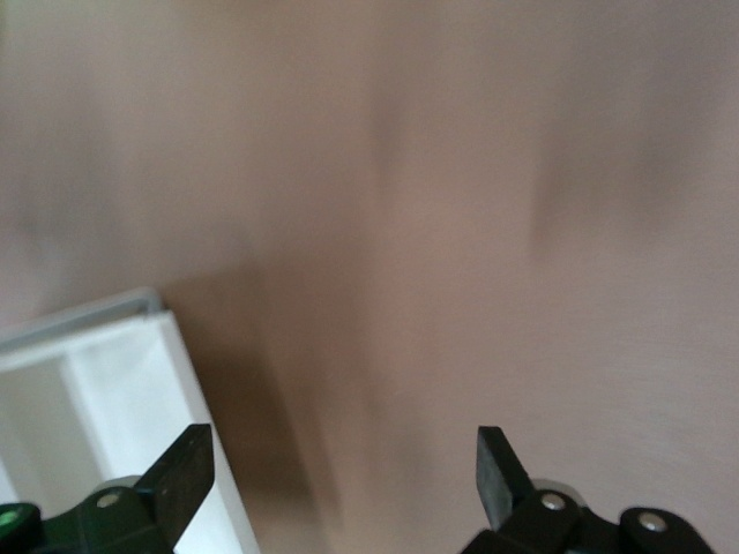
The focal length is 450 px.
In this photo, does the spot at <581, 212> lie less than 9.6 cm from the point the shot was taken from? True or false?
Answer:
False.
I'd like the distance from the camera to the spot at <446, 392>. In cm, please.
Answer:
Approximately 28.4 cm.
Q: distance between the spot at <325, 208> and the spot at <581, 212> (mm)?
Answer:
Approximately 156 mm.
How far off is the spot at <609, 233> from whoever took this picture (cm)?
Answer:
Approximately 21.4 cm.
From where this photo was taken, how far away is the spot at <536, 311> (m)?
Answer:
Approximately 0.241 m.
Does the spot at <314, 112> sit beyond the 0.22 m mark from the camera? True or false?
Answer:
True.
